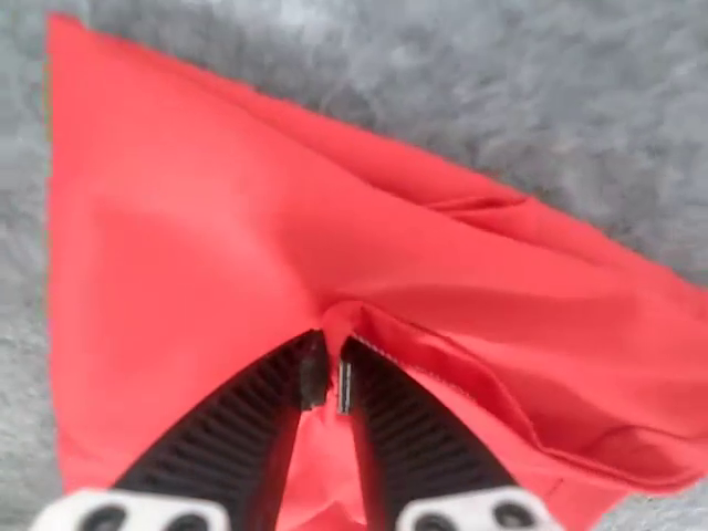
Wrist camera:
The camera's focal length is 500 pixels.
More than 1.8 in between the camera and the red shirt at [221, 221]? Reply YES or NO.
YES
Distance of the red shirt at [221, 221] relative to the point at [613, 185]? A rough figure will do.
4 in
Is the point at [172, 394] located more distant from the camera compared to the point at [382, 254]? Reply YES or NO.
YES
What's the distance from my viewpoint to the point at [122, 511]? A rough figure will do.
3 in
What depth does the camera see the point at [230, 496] at? A rough figure will do.
3 in
What's the spatial distance between the point at [382, 254] and the point at [156, 281]? A rough figure will do.
2 in
